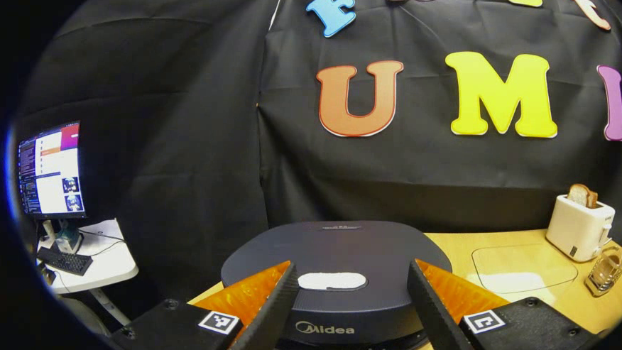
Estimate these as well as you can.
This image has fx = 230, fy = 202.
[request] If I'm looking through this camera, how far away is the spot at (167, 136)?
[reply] 68.5 cm
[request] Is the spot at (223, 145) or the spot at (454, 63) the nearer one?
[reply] the spot at (454, 63)
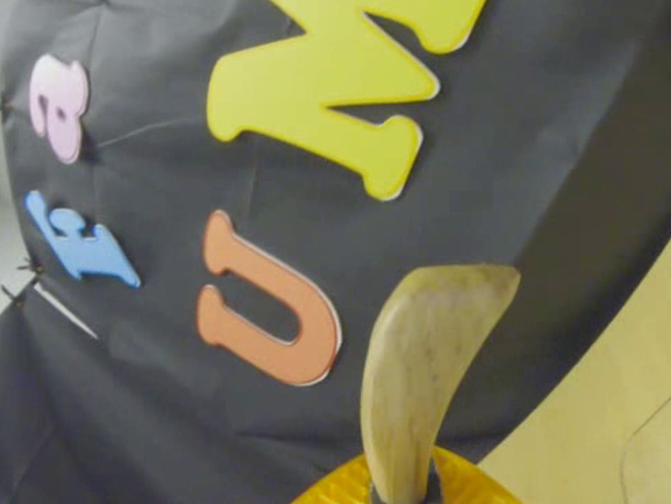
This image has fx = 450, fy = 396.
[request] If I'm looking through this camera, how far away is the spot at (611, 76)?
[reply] 39.1 cm
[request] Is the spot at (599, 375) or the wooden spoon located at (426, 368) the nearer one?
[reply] the wooden spoon located at (426, 368)
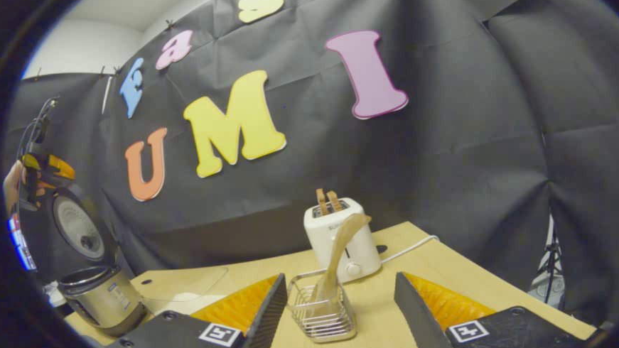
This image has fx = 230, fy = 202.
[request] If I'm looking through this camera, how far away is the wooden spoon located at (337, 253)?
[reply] 25.1 cm
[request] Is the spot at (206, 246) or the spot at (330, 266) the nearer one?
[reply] the spot at (330, 266)
